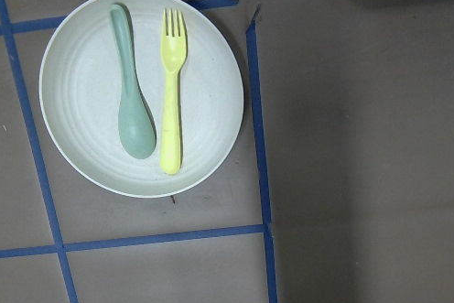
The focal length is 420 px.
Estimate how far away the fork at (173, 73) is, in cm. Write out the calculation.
True span: about 16.1 cm
Opposite edges: (173, 11), (173, 174)
Span in pixels = 174 - 11 = 163 px
Distance from the camera = focal length * true span / span in pixels = 420 * 16.1 / 163 = 41.5 cm
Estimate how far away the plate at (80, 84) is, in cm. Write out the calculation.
True span: about 20.1 cm
Opposite edges: (39, 93), (243, 93)
Span in pixels = 243 - 39 = 204 px
Distance from the camera = focal length * true span / span in pixels = 420 * 20.1 / 204 = 41.4 cm
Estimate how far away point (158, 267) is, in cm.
49.3
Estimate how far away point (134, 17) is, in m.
0.416
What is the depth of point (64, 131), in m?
0.441
